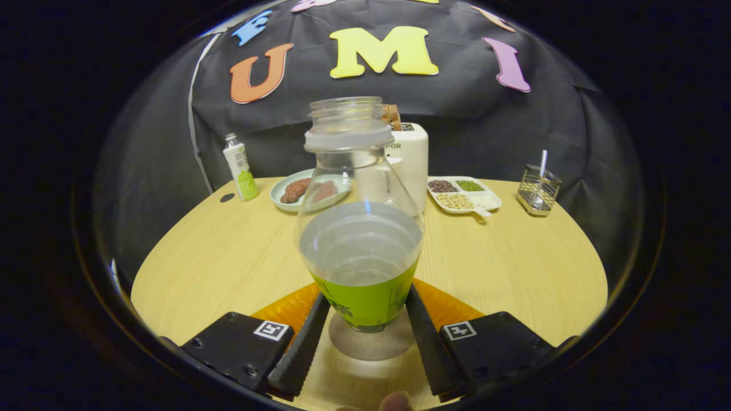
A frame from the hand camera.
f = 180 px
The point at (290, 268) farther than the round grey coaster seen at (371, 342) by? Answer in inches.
3.9 in.
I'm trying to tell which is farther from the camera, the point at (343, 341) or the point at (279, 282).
The point at (279, 282).
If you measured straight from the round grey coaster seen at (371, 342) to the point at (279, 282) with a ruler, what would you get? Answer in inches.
5.8 in.
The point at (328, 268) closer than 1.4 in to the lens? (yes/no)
No.
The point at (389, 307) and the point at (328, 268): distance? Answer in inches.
2.3 in.
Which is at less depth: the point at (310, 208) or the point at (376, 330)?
The point at (310, 208).
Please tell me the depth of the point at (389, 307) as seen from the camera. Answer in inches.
4.0 in.
